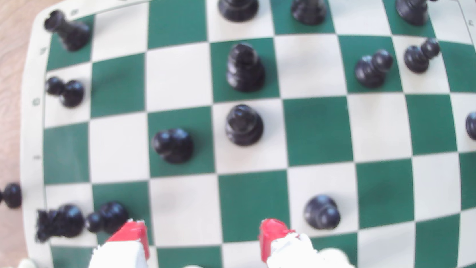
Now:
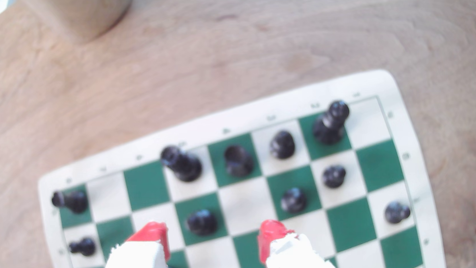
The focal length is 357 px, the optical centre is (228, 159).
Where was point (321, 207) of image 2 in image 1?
[401, 90]
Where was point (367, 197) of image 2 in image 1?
[450, 97]
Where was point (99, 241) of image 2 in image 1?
[91, 86]
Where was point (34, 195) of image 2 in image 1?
[25, 33]
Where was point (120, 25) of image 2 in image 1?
out of view
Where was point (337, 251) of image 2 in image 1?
[414, 153]
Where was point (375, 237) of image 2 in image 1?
[455, 149]
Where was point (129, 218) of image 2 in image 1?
[141, 58]
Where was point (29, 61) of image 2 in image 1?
out of view
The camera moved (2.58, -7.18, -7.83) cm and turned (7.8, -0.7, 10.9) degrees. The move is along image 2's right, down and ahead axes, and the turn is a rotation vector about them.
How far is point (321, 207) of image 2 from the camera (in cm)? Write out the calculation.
In image 1: (401, 90)
Lens distortion: too large to triangulate
Depth ≈ 26.6 cm
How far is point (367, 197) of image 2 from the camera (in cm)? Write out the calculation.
In image 1: (450, 97)
Lens distortion: too large to triangulate
Depth ≈ 26.3 cm
